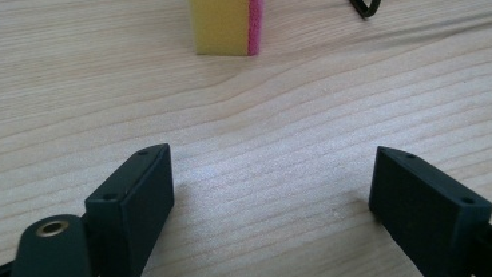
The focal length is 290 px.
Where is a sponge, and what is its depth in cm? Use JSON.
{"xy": [226, 7], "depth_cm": 11.7}
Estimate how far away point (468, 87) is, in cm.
13.3
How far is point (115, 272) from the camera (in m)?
0.07
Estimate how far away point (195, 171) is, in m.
0.11
